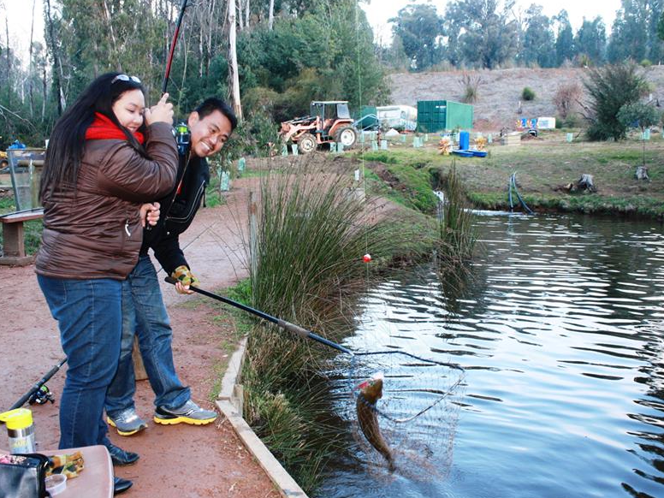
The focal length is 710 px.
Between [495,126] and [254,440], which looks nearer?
[254,440]

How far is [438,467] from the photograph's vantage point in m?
4.04

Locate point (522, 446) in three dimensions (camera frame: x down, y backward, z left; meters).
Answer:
(1.23, -4.37, -1.19)

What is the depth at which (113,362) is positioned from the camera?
2.79m

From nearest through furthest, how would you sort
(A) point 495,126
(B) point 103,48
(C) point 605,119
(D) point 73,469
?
(D) point 73,469 → (C) point 605,119 → (B) point 103,48 → (A) point 495,126

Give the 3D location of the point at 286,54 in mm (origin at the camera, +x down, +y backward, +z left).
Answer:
(-8759, -32017, 2054)

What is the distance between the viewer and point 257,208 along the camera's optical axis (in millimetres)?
5132

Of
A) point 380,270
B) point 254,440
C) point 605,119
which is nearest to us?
point 254,440

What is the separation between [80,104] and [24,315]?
3736 mm

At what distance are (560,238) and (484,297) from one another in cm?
485

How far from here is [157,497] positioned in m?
2.89

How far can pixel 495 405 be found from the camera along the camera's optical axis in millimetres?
4993

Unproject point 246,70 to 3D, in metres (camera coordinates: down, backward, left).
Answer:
(-7.91, -31.60, 3.81)

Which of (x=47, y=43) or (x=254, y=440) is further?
(x=47, y=43)

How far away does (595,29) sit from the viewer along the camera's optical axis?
65607mm

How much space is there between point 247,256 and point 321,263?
2.61 feet

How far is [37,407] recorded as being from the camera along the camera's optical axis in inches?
150

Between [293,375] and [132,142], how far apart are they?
9.24 ft

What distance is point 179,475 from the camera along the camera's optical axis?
310 cm

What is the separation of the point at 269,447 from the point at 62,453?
1503 millimetres

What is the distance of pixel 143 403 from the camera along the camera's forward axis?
13.0 ft

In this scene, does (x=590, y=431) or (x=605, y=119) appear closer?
(x=590, y=431)

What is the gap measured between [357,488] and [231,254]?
17.7ft
